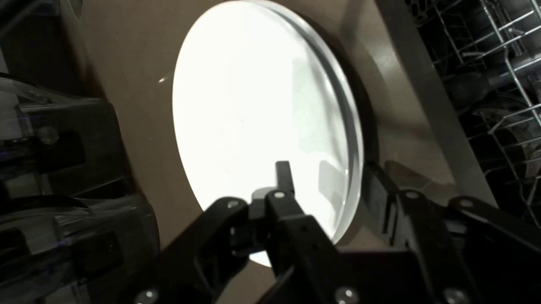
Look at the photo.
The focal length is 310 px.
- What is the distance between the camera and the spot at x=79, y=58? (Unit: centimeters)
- I'd say 59.1 centimeters.
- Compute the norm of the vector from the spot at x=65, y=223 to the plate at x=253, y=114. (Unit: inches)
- ~14.4 inches
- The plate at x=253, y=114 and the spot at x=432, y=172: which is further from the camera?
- That would be the plate at x=253, y=114.
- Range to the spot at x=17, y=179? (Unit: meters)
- Around 0.461 meters.
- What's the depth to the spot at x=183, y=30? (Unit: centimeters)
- Roughly 30.6 centimeters from the viewpoint.
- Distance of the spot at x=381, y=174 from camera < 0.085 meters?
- nope
